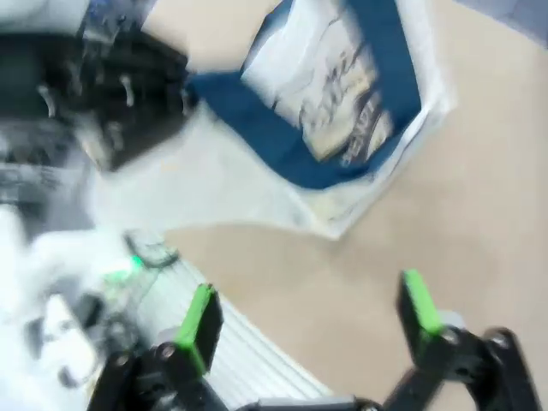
### Is the surface at 113,123 more remote from the camera than the surface at 179,110?
A: Yes B: No
B

### Is the surface at 96,99 nearer to the camera than the surface at 500,346, or the other way round?
A: the surface at 500,346 B: the surface at 96,99
A

### Tell me the distance from the camera to the surface at 164,105.
A: 17.1 cm B: 10.5 cm
A

### If I drew a straight line from the surface at 92,45 to the surface at 148,56, how long would it be?
A: 8.2 cm B: 17.9 cm C: 3.8 cm
C

### What's the distance from my viewpoint to the surface at 92,45?
A: 21.7 cm B: 13.4 cm C: 35.2 cm
B

### Taking 33 cm as the threshold, is the surface at 148,56 beyond it from the camera?
A: Yes B: No
B

### need distance the surface at 164,105 to the surface at 96,99
A: 4.4 cm B: 8.0 cm
A

